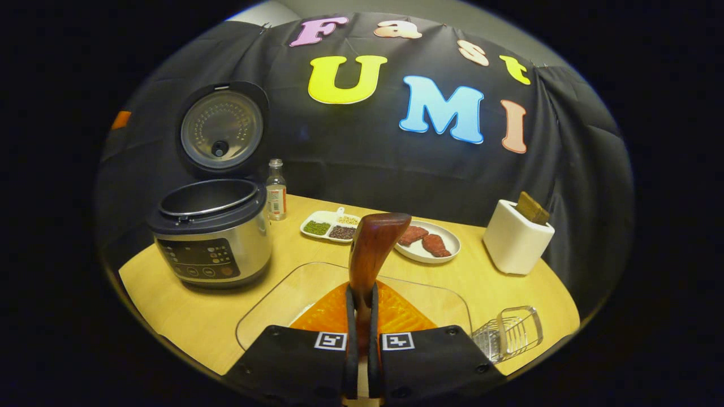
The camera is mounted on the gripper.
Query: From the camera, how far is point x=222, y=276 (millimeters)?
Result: 201 mm.
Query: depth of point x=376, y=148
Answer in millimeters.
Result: 717 mm.
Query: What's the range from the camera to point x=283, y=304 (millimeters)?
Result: 230 mm.
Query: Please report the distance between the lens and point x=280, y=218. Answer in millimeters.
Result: 508 mm.
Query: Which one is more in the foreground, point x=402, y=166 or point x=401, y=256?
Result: Point x=401, y=256.
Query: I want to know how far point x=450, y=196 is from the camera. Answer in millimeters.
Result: 751 mm.
